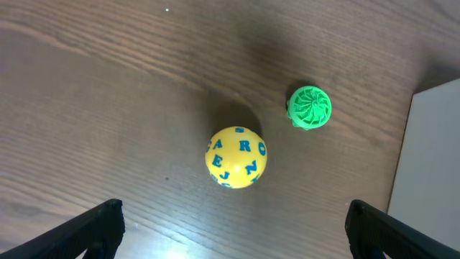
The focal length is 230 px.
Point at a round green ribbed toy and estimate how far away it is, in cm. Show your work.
Position in the image: (309, 103)
Opposite edges: (293, 93), (324, 124)
Size in pixels = sqrt((324 - 293)^2 + (124 - 93)^2) = 44 px
True size: about 5.1 cm
Distance from the camera = focal length * true size / size in pixels = 230 * 5.1 / 44 = 26.7 cm
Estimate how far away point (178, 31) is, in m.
0.309
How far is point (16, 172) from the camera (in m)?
0.268
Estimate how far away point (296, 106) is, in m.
0.277
